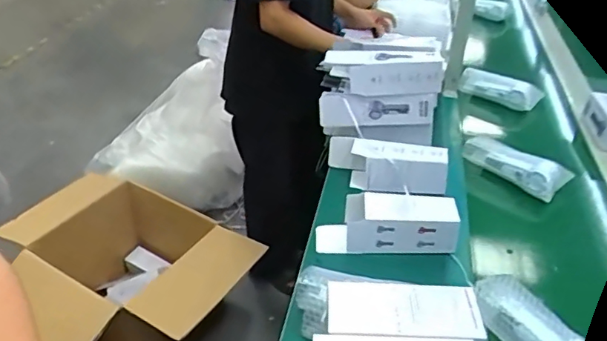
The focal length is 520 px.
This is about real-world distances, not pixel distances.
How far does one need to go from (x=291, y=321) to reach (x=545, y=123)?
99.0cm

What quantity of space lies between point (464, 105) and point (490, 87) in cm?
9.7

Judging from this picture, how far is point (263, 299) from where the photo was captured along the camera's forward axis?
1889 mm

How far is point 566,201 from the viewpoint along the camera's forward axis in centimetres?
110.2

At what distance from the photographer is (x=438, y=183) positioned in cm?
110.7

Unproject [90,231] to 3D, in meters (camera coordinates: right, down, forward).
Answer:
(-0.797, 0.229, 1.943)

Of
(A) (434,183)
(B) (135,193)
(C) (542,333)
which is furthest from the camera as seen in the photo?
(B) (135,193)

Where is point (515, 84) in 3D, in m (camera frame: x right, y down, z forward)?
(0.600, -0.245, 1.474)

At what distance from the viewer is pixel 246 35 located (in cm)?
127.5

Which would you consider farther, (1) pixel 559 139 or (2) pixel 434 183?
(1) pixel 559 139

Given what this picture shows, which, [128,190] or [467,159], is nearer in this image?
[467,159]

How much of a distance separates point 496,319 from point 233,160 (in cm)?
159.9

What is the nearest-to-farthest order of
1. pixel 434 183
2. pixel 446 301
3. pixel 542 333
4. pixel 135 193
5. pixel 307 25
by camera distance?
pixel 446 301, pixel 542 333, pixel 434 183, pixel 307 25, pixel 135 193

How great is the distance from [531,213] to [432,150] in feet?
0.86

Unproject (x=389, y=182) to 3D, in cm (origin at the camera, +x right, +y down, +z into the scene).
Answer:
(19.0, 2.7, 114.4)

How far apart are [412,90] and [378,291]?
678 millimetres

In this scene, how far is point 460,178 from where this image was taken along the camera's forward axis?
1.23 m

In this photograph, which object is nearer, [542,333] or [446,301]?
[446,301]

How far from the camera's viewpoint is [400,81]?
1.17 m

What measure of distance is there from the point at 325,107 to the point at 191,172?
3.786 ft

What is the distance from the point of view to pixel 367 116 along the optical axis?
1.20 metres

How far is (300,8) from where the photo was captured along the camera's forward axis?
144.9cm

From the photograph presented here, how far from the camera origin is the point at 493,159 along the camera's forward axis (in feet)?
3.83
